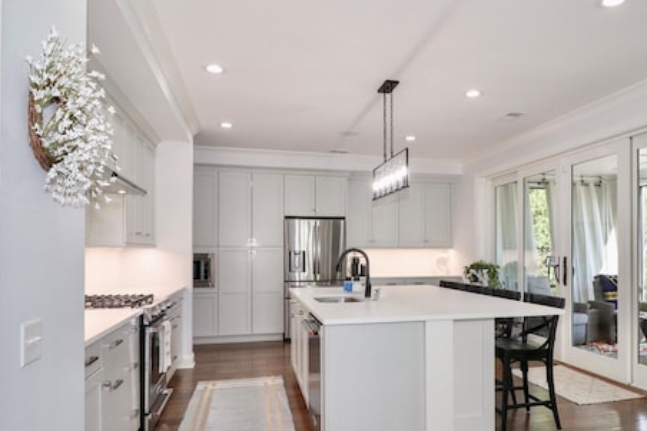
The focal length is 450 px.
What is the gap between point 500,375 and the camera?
4.17 m

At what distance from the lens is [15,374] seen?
135cm

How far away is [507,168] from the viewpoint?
585 centimetres

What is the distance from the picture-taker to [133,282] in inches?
203

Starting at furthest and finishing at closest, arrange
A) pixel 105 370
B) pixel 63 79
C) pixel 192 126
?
pixel 192 126, pixel 105 370, pixel 63 79

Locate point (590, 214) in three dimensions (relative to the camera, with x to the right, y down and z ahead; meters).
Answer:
(2.80, -0.02, 4.48)

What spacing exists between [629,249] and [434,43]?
2630 mm

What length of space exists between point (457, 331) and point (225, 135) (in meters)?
3.91

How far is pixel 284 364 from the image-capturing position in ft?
16.8

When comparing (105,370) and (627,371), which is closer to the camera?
(105,370)

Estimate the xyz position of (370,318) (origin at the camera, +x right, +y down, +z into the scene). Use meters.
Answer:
(0.27, 0.60, 2.55)

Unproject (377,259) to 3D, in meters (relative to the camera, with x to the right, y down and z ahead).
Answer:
(0.93, 0.76, 7.57)

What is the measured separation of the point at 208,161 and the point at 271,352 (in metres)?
2.72

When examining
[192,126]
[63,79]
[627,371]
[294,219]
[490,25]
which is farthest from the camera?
[294,219]

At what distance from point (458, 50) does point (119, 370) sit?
3.03 m

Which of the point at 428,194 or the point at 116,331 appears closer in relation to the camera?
the point at 116,331

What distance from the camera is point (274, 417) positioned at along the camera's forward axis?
3.43 metres

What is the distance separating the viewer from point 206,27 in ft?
10.1

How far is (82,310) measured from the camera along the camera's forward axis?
1878 mm

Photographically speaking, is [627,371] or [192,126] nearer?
[627,371]

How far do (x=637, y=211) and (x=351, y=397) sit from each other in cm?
321

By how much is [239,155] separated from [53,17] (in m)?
4.84

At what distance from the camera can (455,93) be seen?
4.11 m
